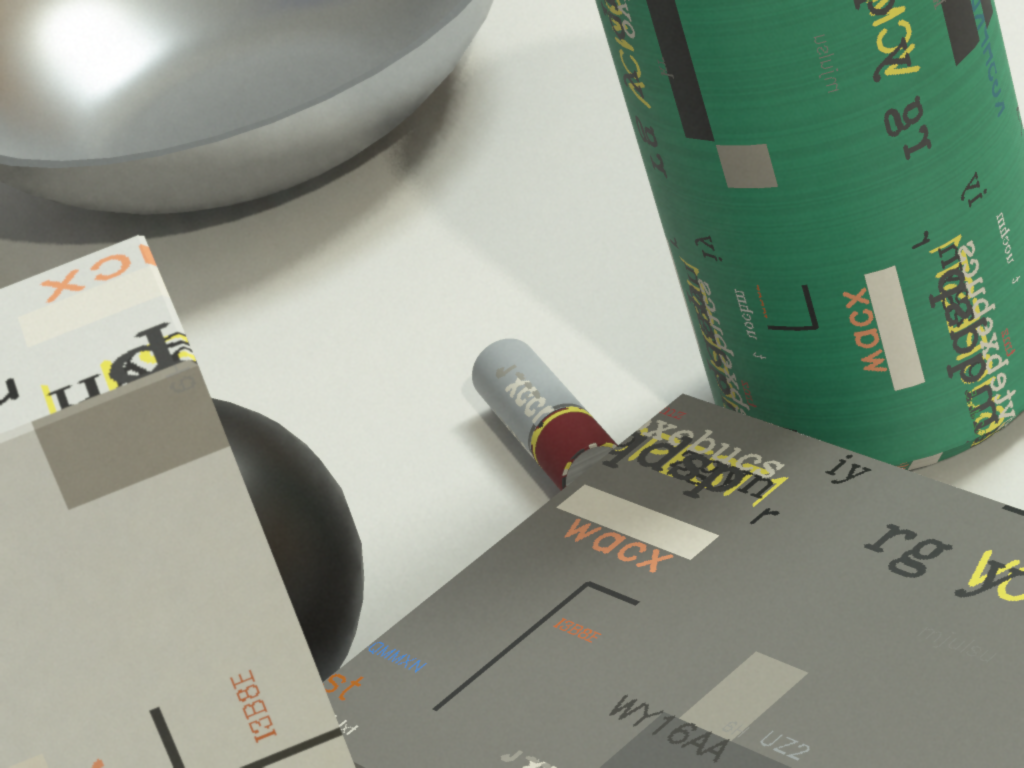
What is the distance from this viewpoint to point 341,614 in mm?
632

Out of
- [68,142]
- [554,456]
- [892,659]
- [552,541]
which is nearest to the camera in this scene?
[892,659]

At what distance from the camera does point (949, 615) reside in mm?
580

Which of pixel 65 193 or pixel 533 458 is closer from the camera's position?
pixel 533 458

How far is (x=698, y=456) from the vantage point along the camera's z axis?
2.094 ft

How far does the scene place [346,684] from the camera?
24.03 inches

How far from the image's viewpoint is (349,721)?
60.1cm

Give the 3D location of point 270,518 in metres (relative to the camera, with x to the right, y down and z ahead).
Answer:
(-0.042, 0.024, 0.619)

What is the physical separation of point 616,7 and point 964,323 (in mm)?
88

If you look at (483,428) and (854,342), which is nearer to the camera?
(854,342)

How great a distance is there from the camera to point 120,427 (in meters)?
0.44

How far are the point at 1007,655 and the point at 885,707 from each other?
0.02m

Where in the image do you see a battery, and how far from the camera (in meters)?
[539,410], 0.695 meters

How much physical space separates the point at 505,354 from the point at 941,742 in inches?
7.31

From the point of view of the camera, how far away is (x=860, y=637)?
58.2 centimetres

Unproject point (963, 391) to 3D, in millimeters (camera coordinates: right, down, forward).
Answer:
(84, 1, 655)

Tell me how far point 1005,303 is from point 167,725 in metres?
0.24

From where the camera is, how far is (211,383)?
2.514ft
